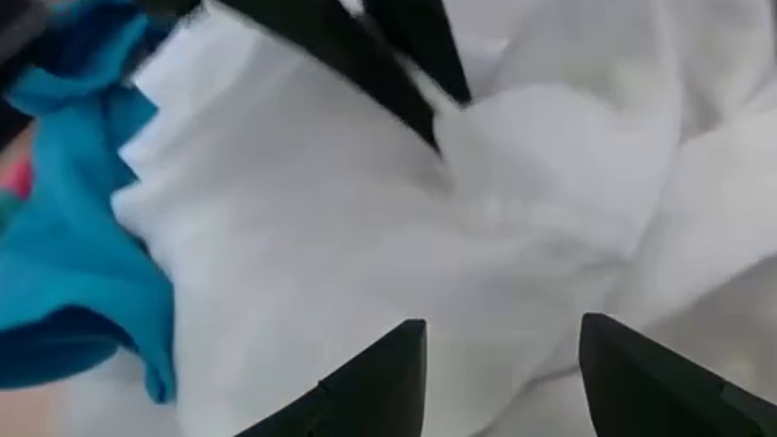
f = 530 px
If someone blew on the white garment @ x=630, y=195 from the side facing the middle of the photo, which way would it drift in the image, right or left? right
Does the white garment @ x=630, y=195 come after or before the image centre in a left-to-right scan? after
